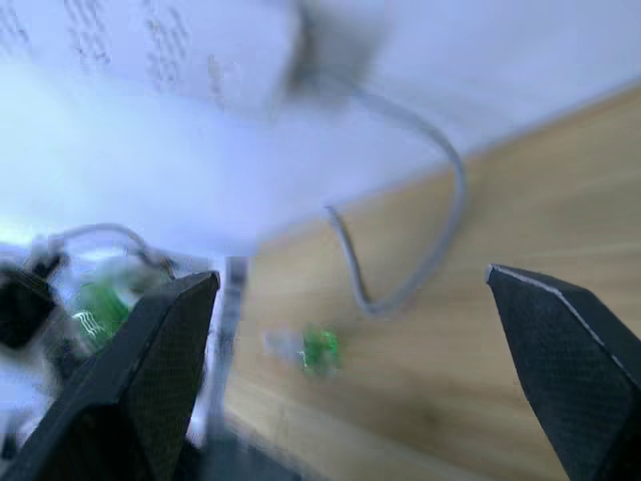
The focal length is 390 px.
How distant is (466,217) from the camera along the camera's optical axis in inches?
12.29

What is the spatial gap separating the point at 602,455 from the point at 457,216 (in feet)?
0.884

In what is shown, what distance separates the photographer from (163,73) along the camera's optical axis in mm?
238

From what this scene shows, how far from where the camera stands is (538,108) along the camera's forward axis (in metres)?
0.300

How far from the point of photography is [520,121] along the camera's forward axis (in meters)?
0.314

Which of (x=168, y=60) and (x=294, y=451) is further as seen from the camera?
(x=294, y=451)

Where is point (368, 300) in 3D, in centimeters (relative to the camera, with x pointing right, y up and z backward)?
(4.9, -6.1, -39.9)

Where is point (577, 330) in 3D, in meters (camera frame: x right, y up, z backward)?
(0.046, -0.016, -0.069)

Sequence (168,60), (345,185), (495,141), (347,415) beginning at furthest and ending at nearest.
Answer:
1. (345,185)
2. (347,415)
3. (495,141)
4. (168,60)

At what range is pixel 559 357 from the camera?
7.4cm

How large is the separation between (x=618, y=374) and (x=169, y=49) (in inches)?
9.81

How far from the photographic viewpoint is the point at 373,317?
0.386 m

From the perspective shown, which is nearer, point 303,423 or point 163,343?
point 163,343

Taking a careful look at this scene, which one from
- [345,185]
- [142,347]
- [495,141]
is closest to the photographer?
[142,347]

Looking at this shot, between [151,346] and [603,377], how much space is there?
2.95 inches

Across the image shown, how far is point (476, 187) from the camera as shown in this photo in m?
0.309

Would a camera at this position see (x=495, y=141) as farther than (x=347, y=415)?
No

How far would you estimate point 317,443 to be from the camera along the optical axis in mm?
412

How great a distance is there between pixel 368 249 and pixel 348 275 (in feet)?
0.139

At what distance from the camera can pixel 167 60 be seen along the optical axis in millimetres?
230

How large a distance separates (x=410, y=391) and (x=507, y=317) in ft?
0.831

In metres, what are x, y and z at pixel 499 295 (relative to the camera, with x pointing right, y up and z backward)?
(0.046, -0.014, -0.100)
